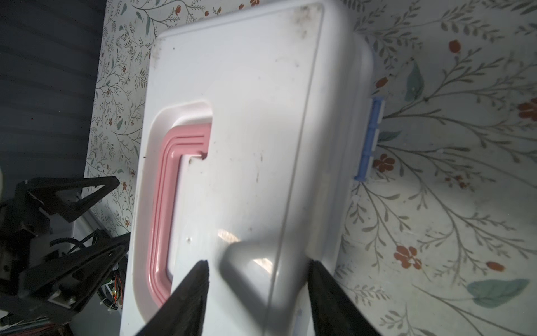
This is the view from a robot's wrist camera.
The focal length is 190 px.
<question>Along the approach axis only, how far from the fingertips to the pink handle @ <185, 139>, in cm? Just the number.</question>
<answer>6.1</answer>
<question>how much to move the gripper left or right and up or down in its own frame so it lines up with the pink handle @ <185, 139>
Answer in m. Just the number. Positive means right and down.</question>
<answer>(-0.049, -0.044)</answer>
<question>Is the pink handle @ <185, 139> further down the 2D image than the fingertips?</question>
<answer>no</answer>
